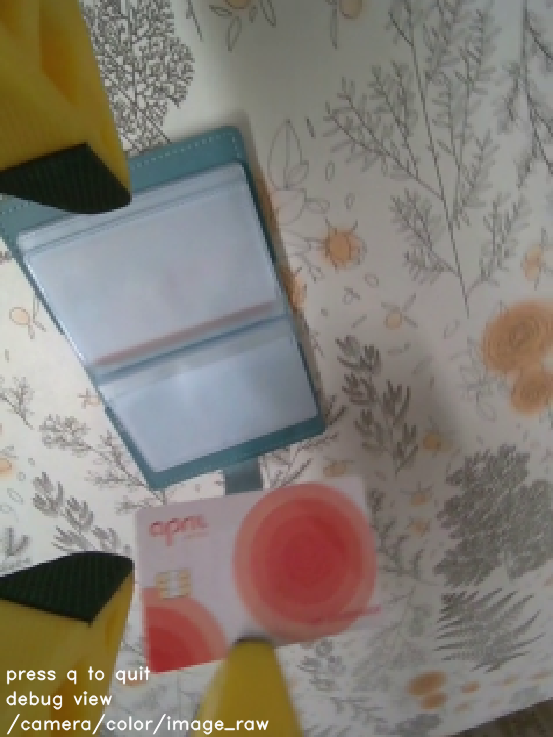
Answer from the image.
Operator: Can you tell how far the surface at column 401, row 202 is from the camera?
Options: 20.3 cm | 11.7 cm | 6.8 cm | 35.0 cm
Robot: 20.3 cm
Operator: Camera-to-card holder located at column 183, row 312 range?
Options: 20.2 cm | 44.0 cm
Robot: 20.2 cm
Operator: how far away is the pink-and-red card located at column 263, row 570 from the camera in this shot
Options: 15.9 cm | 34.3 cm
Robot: 15.9 cm
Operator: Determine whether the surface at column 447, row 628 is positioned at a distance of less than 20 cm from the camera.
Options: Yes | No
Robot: No
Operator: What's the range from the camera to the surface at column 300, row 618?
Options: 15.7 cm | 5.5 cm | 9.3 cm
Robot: 15.7 cm
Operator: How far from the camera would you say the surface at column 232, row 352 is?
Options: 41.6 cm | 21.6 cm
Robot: 21.6 cm
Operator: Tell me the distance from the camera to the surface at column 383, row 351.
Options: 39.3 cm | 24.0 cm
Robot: 24.0 cm
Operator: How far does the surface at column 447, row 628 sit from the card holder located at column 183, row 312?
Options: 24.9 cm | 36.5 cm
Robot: 36.5 cm
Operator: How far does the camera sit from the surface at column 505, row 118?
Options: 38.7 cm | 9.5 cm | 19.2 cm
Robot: 19.2 cm
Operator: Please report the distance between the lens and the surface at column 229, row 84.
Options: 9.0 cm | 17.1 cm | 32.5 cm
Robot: 17.1 cm
